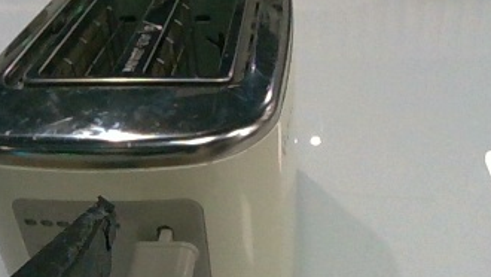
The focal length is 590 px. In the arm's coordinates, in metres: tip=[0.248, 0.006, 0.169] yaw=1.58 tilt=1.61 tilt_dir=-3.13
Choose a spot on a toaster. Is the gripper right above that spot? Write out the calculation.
Toaster: at (140, 96)
Going straight down, the gripper lands: below the picture
Gap right in the picture ≈ -0.075 m
Gap up in the picture ≈ 0.153 m
Picture right, in the arm's axes = (cos(yaw), sin(yaw)) = (cos(1.58), sin(1.58)) = (-0.009, 1.000)
Picture up, in the arm's axes = (-sin(yaw), cos(yaw)) = (-1.000, -0.009)
Move = gap right * picture right + gap up * picture up = -0.075 * (-0.009, 1.000) + 0.153 * (-1.000, -0.009) = (-0.152, -0.076) m
Goal = tip + move = (0.248, 0.006) + (-0.152, -0.076) = (0.096, -0.070) m
Length of the move = sqrt((-0.152)^2 + (-0.076)^2) = 0.170 m
Lined up (within 0.02 m)? 0.170 >= 0.02, so no
